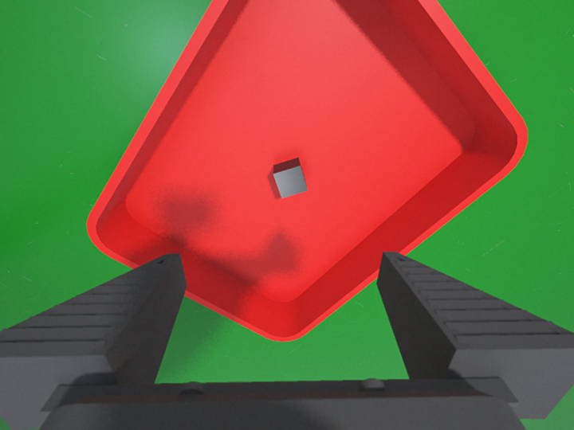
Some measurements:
Could you estimate how far the block at x=289, y=177 is from the camera? I need it in cm. Number only.
Answer:
22.0
Depth of the point at x=430, y=100 from the viewer? I need it in cm. Number only.
Answer:
21.6
The point at x=190, y=226 further away than the tray at x=353, y=132?
Answer:
Yes
How far back from the lens is the point at x=210, y=55? I need it in cm. Number only.
Answer:
18.7
In this picture, how far from the camera is the point at x=330, y=175? I need it in cm. Number only.
Answer:
24.3
Which is nearer to the camera, would you say: the point at x=486, y=46 or the point at x=497, y=229?
Answer:
point at x=486, y=46
How distant is the tray at x=353, y=132 from the block at x=289, y=177? I need it in cm. Number only.
Answer:
6.5
How far is the point at x=391, y=103 from where the picture was taken? I need it in cm. Number only.
Answer:
21.6
